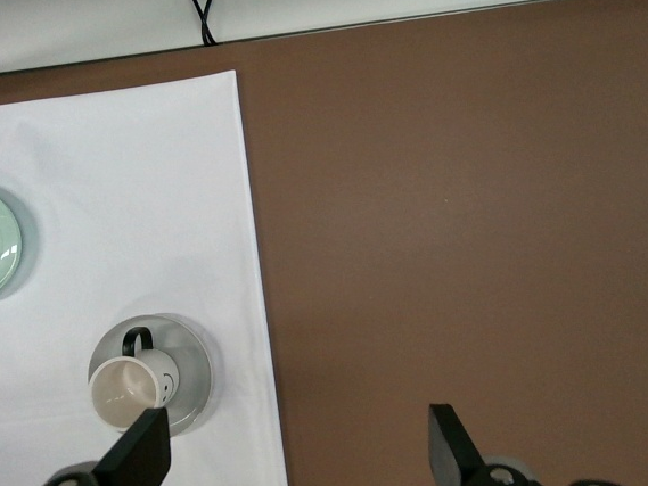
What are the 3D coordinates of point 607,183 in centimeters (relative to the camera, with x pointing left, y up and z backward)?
(-41.0, 8.6, -63.1)

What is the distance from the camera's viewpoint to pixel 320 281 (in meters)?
0.64

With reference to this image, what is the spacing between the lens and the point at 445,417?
5.23 inches

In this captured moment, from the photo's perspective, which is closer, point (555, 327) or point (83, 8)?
point (555, 327)

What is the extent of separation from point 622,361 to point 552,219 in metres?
0.23

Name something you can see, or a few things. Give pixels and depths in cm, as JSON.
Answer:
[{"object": "mug", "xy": [126, 389], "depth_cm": 62.4}, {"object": "gray plate", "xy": [189, 361], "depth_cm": 64.1}]

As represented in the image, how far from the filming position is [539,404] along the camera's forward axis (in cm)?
61.8

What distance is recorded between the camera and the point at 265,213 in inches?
25.73

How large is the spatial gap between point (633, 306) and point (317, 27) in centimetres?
61.5

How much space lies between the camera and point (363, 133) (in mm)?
653

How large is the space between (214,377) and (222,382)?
0.57 inches

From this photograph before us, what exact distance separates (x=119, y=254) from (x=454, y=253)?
0.50 meters

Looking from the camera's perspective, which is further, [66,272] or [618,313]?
[66,272]

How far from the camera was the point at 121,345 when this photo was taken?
645 mm

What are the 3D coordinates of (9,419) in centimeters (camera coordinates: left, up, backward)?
(47.3, -26.6, -65.5)

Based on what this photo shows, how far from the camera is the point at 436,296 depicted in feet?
2.08

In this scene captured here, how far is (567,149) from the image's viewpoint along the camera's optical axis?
0.64m
